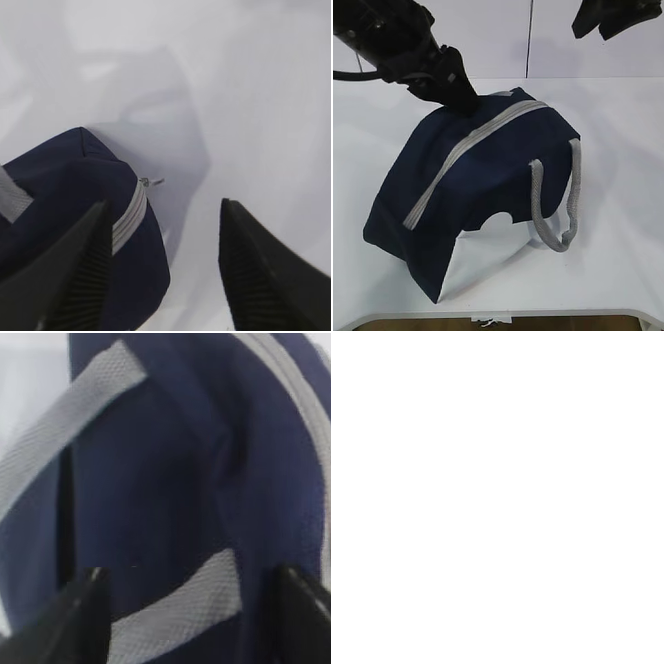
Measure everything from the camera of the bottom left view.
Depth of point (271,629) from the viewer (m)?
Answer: 0.117 meters
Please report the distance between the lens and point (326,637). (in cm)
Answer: 8.3 centimeters
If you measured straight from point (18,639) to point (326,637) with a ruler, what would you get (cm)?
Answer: 5.6 centimeters
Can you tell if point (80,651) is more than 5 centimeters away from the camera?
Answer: yep
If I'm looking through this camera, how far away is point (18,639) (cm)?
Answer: 8.4 centimeters
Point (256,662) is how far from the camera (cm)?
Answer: 11.7 centimeters
